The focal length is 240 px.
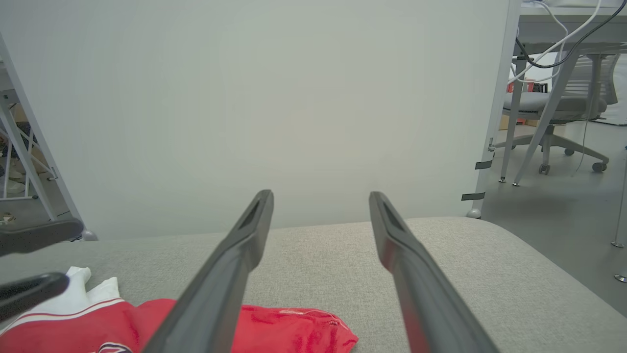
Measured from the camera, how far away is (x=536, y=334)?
0.750ft

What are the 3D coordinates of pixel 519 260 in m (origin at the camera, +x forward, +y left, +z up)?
(0.332, -0.296, -0.120)

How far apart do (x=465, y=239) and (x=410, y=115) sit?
1.062 feet

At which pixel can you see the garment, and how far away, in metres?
(294, 328), 0.230 metres

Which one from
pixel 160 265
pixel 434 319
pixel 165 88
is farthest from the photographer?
pixel 165 88

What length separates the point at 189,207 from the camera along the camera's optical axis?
0.692 metres

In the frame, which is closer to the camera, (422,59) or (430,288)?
(430,288)

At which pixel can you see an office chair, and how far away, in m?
(575, 107), 1.362 m

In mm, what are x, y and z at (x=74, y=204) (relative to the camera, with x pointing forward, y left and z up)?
(698, 714, -86)

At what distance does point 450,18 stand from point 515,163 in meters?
1.736

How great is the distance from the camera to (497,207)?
1.256 metres

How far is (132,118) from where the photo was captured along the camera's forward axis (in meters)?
0.596

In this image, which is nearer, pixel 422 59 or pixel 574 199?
pixel 422 59

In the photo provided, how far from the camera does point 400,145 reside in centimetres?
62.1

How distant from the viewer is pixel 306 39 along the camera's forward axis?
52.7 centimetres

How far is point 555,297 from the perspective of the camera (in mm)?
269

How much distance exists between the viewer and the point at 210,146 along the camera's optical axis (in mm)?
623

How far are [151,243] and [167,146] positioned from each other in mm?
287

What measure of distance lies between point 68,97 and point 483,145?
1067 millimetres
